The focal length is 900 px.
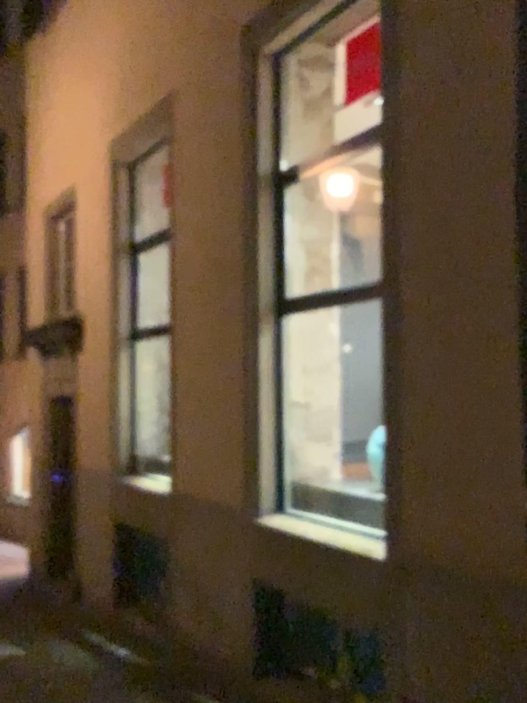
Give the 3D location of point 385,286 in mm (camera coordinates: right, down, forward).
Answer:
(623, -327, 4563)

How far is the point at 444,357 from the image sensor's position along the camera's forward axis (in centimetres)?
409

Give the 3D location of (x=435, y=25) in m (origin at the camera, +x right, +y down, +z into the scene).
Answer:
(0.80, -1.52, 4.19)

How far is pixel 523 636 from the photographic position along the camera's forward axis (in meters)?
3.71

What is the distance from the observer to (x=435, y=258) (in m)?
4.16

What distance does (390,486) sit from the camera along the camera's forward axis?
4.53 meters

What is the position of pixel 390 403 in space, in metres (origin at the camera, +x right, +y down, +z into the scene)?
(0.64, 0.26, 4.52)

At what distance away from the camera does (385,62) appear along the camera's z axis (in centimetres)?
450

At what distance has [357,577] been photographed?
4.80m

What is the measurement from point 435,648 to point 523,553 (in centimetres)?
79

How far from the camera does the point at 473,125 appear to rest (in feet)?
13.0

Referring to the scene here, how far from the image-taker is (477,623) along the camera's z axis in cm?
388

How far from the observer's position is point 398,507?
4.43 m
